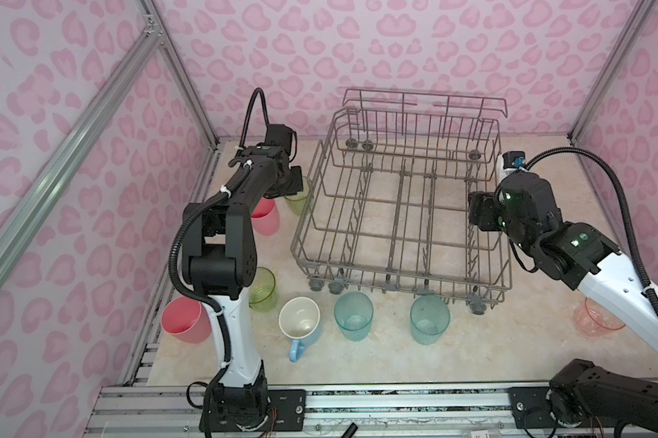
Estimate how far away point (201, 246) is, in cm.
54.8
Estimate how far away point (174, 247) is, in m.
0.474
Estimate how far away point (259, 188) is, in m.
0.662
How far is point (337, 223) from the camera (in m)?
0.993
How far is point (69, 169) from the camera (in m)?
0.662
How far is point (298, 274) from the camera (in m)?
0.842
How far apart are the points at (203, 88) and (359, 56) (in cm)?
47.0
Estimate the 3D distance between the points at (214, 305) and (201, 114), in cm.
76.5
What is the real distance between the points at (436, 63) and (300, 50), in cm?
37.8
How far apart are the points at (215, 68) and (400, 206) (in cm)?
64.3
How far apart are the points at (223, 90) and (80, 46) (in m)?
0.409
